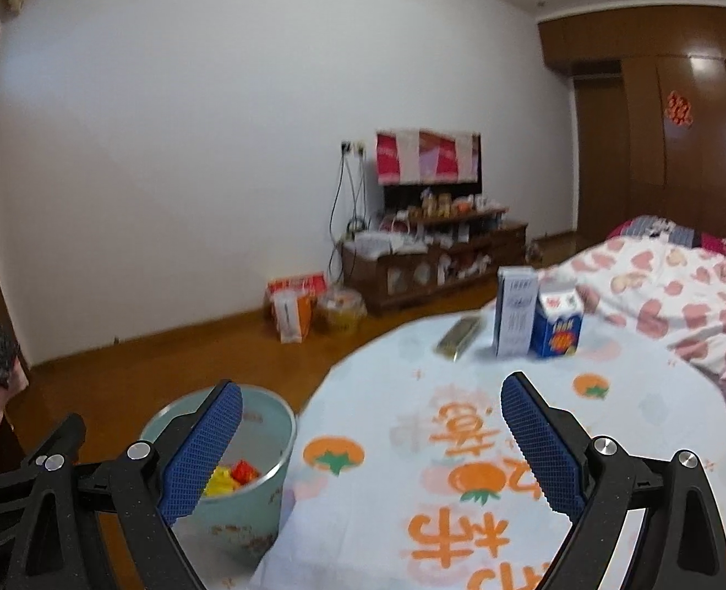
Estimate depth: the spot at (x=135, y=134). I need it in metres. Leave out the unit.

1.487

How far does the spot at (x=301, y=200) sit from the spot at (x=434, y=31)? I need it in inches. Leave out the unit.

72.7

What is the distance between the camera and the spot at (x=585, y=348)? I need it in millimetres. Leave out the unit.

467

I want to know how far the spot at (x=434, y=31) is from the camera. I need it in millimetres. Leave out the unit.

2142

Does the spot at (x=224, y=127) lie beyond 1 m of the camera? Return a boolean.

True

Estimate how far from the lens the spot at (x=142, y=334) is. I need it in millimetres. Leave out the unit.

1844

